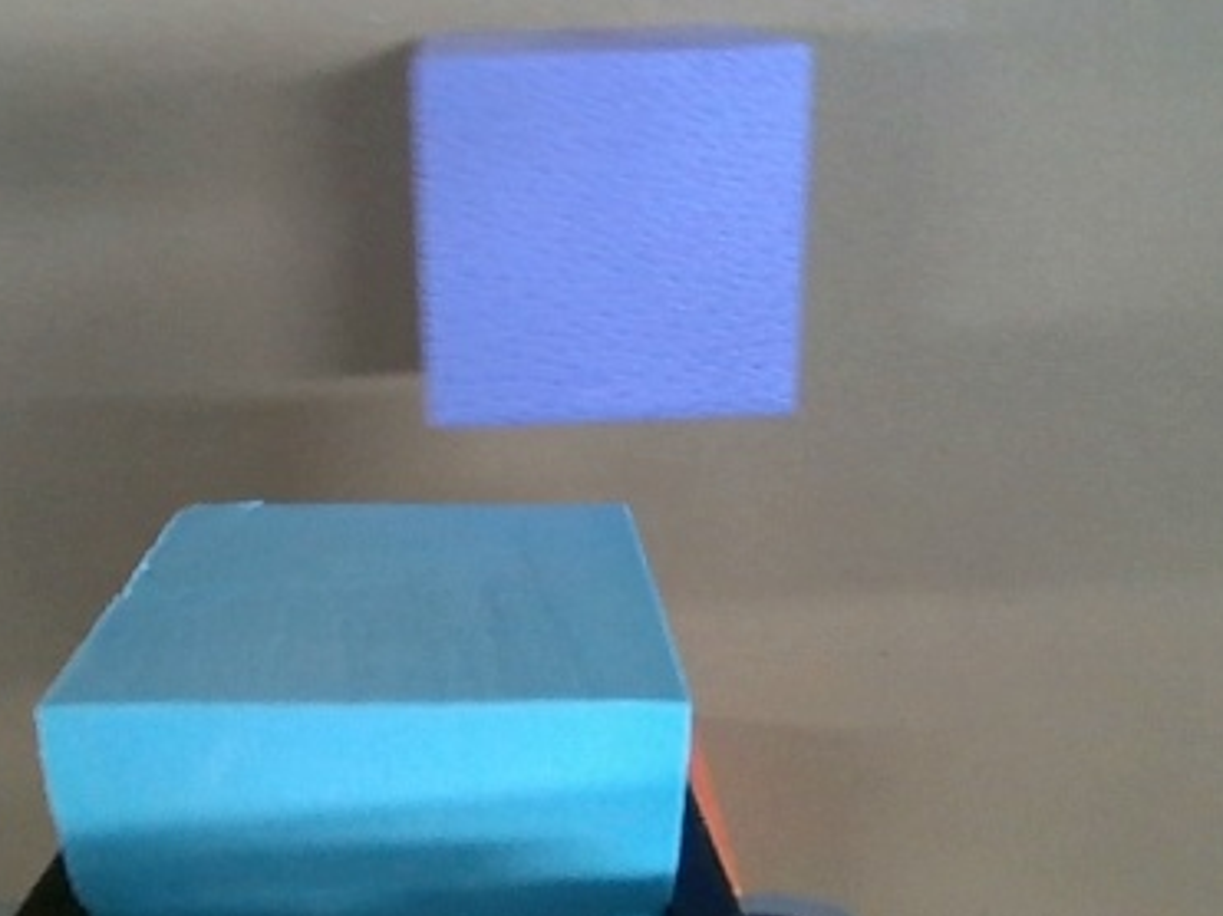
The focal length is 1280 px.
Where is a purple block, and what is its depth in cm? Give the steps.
Position in the image: (611, 229)
Edge pixels: (416, 236), (805, 227)
Size in the image = sqrt((805 - 416)**2 + (236 - 227)**2) = 389 px
Actual size ~ 5.9 cm
Depth = focal length * actual size / size in the image = 1280 * 5.9 / 389 = 19.4 cm
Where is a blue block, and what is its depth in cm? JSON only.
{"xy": [367, 841], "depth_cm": 12.1}
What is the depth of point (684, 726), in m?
0.116
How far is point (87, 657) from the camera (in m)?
0.128
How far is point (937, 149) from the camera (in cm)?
25.3
